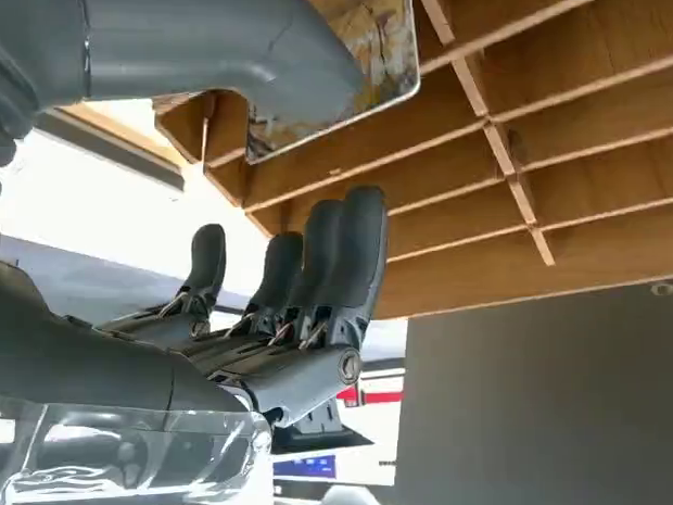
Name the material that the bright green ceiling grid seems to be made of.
It's brown, and looks like wood
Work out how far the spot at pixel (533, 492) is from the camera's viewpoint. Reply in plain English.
The scene depth at the spot at pixel (533, 492) is 238 mm.
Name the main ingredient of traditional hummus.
Chickpeas
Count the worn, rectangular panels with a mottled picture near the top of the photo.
Just one
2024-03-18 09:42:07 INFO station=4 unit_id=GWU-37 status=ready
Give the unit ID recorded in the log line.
The unit ID in the log line is GWU-37.
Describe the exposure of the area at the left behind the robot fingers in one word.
Overexposed
